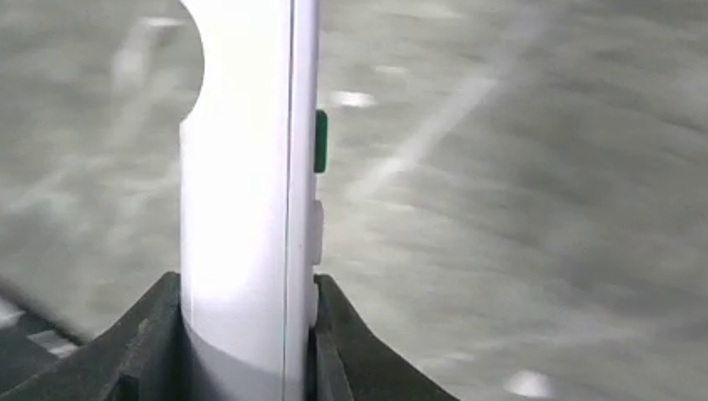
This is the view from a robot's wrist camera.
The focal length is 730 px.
**Estimate depth: the spot at column 103, row 338.**
Roughly 103mm

**is the spot at column 213, row 49 closer than 70mm to the camera
Yes or no?**
No

**Distance, the spot at column 103, row 338 to the spot at column 549, row 166?**
Roughly 156mm

**Say the depth of the spot at column 66, row 255.**
Roughly 290mm

**Can you tell me whether the spot at column 676, row 326 or the spot at column 123, row 250 is closer to the camera?**
The spot at column 676, row 326

**Say how far the spot at column 453, row 381 is from the spot at column 676, row 326.**
Roughly 69mm

**Taking depth into account, what's the distance between the spot at column 123, row 250 and the spot at column 213, row 49?**
Roughly 199mm

**How much distance separates the camera from the spot at column 453, row 381?**
Roughly 244mm

